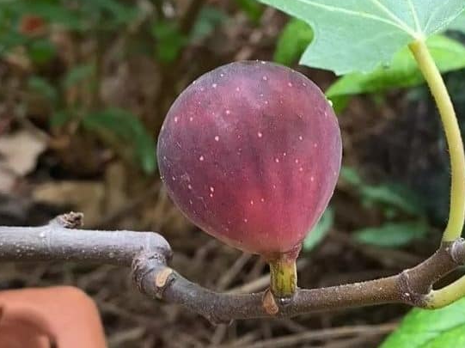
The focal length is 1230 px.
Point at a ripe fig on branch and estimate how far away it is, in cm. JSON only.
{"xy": [252, 160], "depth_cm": 29.6}
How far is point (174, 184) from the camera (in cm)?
30.7
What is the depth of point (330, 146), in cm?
31.1
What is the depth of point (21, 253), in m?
0.342
